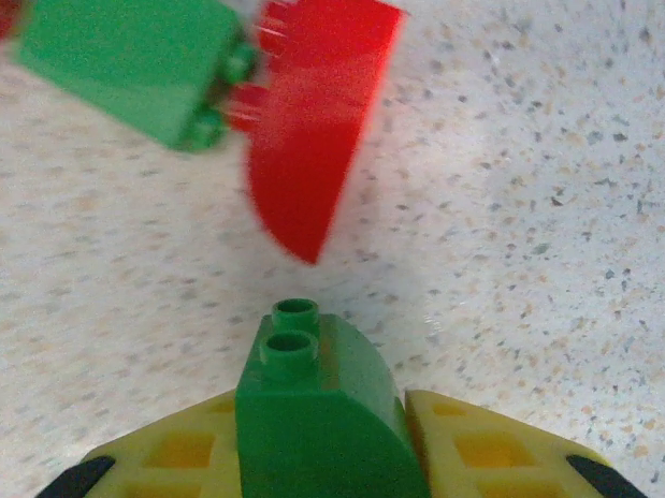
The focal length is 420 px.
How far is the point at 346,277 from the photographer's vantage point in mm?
111

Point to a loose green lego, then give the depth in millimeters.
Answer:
(136, 58), 86 millimeters

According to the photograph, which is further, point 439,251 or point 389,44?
point 439,251

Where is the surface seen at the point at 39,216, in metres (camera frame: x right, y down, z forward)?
(-0.074, -0.008, 0.106)

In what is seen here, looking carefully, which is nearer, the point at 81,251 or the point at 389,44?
the point at 389,44

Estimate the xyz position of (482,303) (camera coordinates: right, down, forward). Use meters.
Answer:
(0.040, 0.015, 0.113)

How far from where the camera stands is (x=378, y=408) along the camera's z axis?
64mm

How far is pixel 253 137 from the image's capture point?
7.6cm

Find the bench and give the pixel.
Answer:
[545, 208]

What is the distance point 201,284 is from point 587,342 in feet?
0.349

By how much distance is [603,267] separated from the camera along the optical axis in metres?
0.113

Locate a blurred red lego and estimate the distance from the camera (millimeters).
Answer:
(308, 133), 75 millimeters

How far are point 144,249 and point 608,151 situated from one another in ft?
0.401

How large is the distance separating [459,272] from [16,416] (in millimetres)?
127

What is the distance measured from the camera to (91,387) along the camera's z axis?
113 mm

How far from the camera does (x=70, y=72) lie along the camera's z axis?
0.087 m

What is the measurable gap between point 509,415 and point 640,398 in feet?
0.125

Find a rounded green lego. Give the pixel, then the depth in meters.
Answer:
(319, 413), 0.060 meters

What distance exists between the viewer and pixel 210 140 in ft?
0.313

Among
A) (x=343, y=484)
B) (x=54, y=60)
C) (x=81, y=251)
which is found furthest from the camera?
(x=81, y=251)

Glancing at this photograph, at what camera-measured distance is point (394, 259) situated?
4.34 inches
